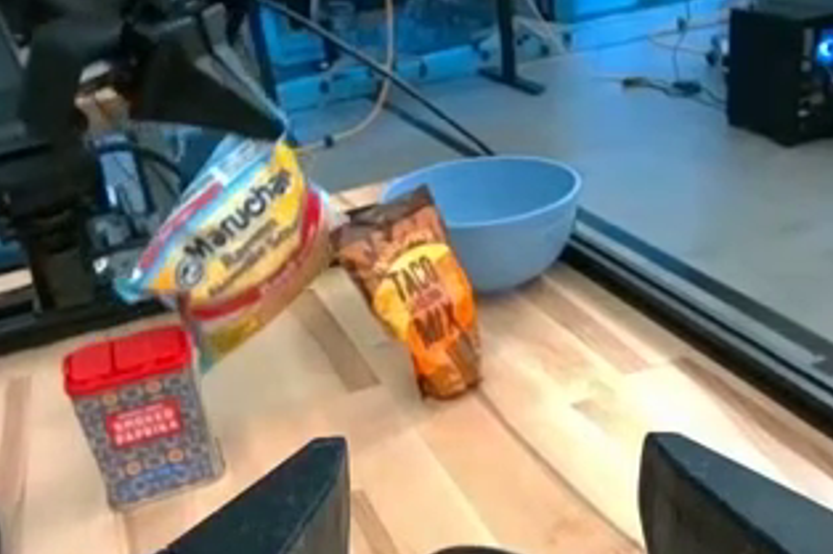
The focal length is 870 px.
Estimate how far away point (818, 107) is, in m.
3.339
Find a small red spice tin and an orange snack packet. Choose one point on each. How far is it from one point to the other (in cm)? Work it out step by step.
Small red spice tin: pixel (131, 377), depth ≈ 44.4 cm
Orange snack packet: pixel (391, 239), depth ≈ 51.1 cm
Difference across the image ≈ 15.2 cm
Depth difference = 51.1 − 44.4 = 6.7 cm
Straight-line distance = √(difference across the image² + depth difference²) = √(15.2² + 6.7²) = 16.6 cm
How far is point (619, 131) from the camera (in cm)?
394.7
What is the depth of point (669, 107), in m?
4.147
